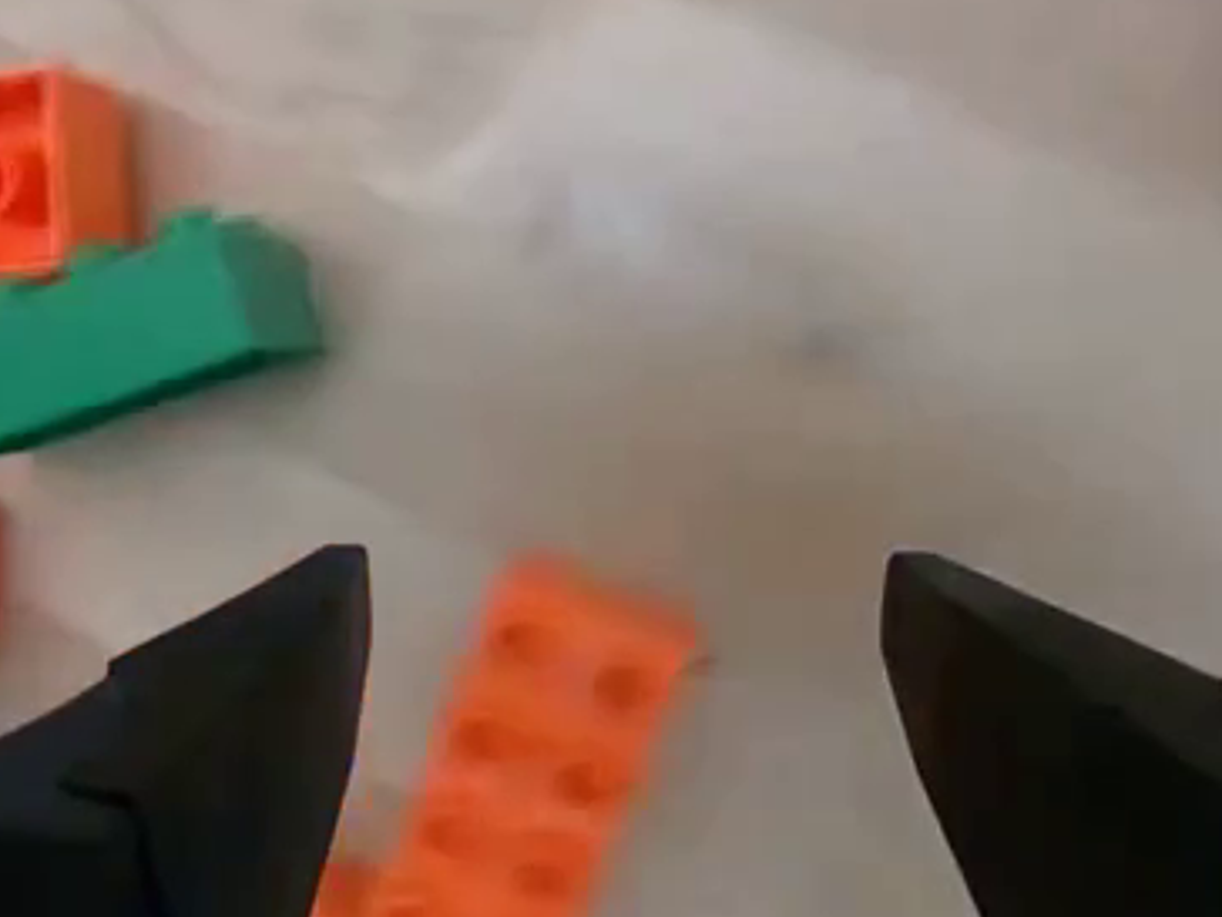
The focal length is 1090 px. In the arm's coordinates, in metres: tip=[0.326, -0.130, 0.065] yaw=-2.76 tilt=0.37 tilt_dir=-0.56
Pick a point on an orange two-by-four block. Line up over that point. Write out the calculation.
Orange two-by-four block: at (582, 649)
Spot straight below the gripper: (702, 485)
Offset right in the picture ≈ -0.016 m
Offset up in the picture ≈ -0.023 m
Picture right, in the arm's axes = (cos(yaw), sin(yaw)) = (cos(-2.76), sin(-2.76)) = (-0.928, -0.372)
Picture up, in the arm's axes = (-sin(yaw), cos(yaw)) = (0.372, -0.928)
Move = offset right * picture right + offset up * picture up = -0.016 * (-0.928, -0.372) + (-0.023) * (0.372, -0.928) = (0.006, 0.027) m
Target = tip + move = (0.326, -0.130) + (0.006, 0.027) = (0.332, -0.103) m
Distance to move = sqrt(0.006^2 + 0.027^2) = 0.028 m
Lined up before the move (within 0.02 m)? 0.028 >= 0.02, so no
